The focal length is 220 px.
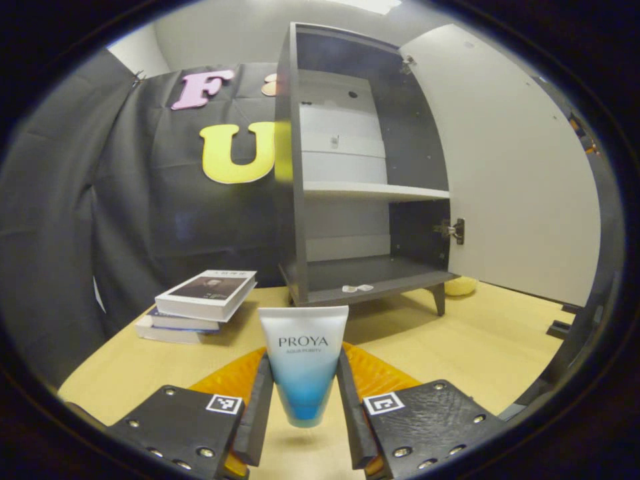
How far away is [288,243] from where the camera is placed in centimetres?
42.6

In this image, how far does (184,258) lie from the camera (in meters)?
0.724

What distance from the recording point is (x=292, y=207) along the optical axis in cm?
35.5

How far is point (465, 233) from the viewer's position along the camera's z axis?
406 millimetres

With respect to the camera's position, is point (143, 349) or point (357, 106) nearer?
point (143, 349)

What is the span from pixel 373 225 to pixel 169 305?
65.5cm

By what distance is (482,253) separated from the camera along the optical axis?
14.14 inches

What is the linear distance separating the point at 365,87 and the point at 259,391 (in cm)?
104.5

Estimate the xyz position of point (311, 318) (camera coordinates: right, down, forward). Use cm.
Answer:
(-0.4, 5.1, 11.5)

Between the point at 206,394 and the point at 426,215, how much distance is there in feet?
2.040

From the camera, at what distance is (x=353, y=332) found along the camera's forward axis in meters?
0.459

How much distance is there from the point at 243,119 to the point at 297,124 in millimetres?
682

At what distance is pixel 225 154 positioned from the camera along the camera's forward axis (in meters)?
0.746

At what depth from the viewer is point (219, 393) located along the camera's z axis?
0.067m

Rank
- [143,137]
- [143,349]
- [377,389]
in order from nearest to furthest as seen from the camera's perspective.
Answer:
1. [377,389]
2. [143,349]
3. [143,137]

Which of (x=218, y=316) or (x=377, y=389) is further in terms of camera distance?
(x=218, y=316)

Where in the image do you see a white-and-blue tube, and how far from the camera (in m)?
(303, 363), 0.105 m

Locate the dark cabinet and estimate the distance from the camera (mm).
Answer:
[344, 173], 666 mm

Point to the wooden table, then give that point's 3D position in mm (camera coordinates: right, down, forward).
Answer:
(464, 347), at (321, 258, 327)

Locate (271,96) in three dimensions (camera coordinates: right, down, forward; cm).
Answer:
(-22.7, -82.5, 82.1)
